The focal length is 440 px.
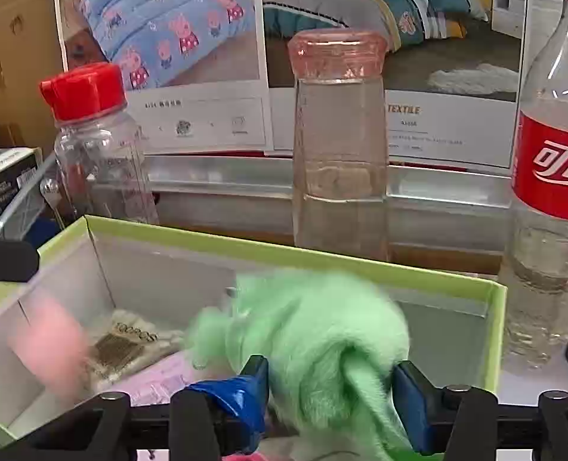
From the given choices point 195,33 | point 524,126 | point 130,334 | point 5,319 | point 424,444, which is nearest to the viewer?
point 424,444

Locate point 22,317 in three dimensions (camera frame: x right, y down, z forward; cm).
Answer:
(-17.1, 5.3, 25.0)

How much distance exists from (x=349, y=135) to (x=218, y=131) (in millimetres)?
173

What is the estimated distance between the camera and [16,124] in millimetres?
454

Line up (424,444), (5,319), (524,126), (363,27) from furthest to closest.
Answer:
(363,27) → (5,319) → (524,126) → (424,444)

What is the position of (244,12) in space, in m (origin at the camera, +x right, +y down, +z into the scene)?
(-0.034, -0.169, 0.315)

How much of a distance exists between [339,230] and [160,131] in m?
0.21

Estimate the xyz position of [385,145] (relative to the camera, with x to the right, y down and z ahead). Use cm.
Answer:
(5.6, -4.8, 24.2)

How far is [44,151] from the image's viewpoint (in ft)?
1.51

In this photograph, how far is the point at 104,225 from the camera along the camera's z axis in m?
0.29

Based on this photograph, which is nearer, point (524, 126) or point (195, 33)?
point (524, 126)

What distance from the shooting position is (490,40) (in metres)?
0.28

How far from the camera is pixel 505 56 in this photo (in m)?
0.28

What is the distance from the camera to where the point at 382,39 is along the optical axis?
212mm

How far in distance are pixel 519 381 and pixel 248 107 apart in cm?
28.7

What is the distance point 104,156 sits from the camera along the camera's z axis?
287 mm

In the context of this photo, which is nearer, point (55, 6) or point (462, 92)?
point (462, 92)

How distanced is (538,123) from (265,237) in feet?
0.70

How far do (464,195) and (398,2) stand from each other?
14.8 cm

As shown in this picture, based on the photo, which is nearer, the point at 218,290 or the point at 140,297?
the point at 218,290

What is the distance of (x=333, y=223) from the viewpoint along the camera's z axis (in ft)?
0.83

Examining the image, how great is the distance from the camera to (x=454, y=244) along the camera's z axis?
0.977 ft

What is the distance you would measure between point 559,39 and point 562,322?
0.551 ft
